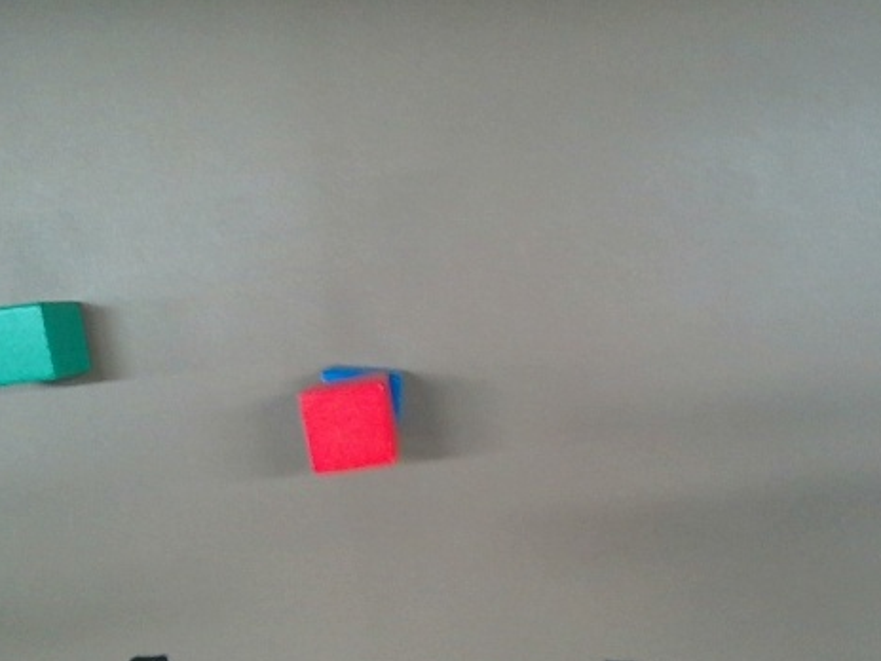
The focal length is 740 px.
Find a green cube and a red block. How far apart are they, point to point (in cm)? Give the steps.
Green cube: at (27, 342), depth ≈ 46.6 cm
Red block: at (350, 424), depth ≈ 42.5 cm
Difference across the image ≈ 21.8 cm
Depth difference = 46.6 - 42.5 = 4.1 cm
Total distance = √(difference across the image² + depth difference²) = √(21.8² + 4.1²) = 22.2 cm
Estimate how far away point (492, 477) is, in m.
0.533
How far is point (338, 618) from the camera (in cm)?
55.0
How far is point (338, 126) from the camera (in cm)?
49.3
